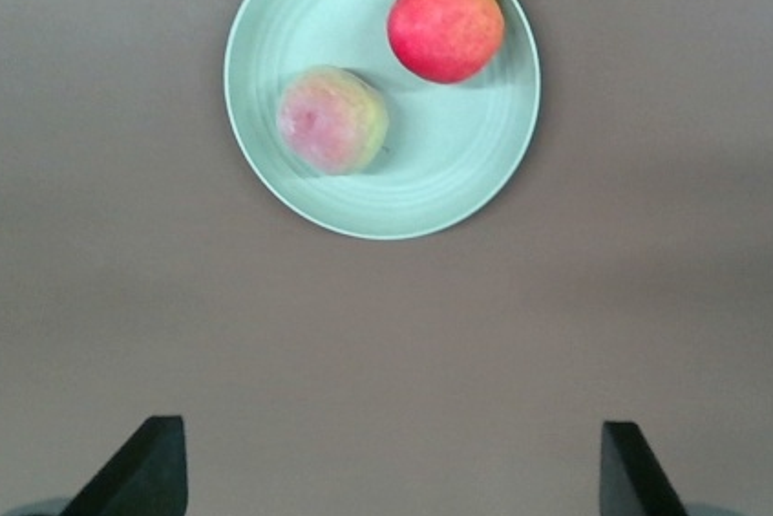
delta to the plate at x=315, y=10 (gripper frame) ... 8.2 centimeters to the left, 14.1 centimeters up and 37.2 centimeters forward
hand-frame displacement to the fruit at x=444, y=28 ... 1.2 centimeters to the right, 12.1 centimeters up and 29.9 centimeters forward
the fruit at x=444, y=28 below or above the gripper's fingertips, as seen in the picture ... above
